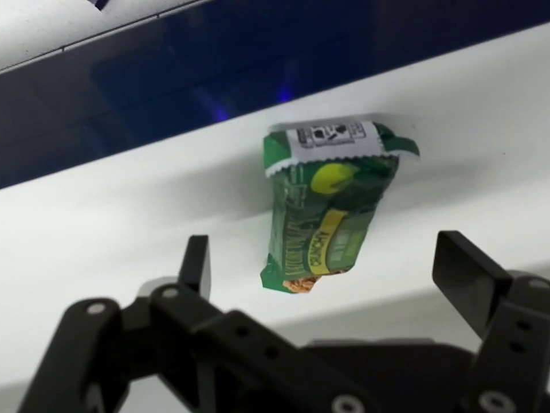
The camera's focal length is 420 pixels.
If I'm looking through this camera, how far away is the green packet seen at [330, 213]? Round it.
16 centimeters

Compute the depth of the point at [538, 293] in camera coordinates. Round it.
11 centimeters

Find the depth of the point at [282, 168]. Round it.
14 centimeters

Does the point at [25, 198] fall at a range of less than 30 centimeters from the camera? Reply YES or NO.
YES

From the camera, how far is the point at [366, 143]? Round it.
14 centimeters

Need to know the nearer one: the point at [300, 19] or the point at [200, 279].
The point at [200, 279]

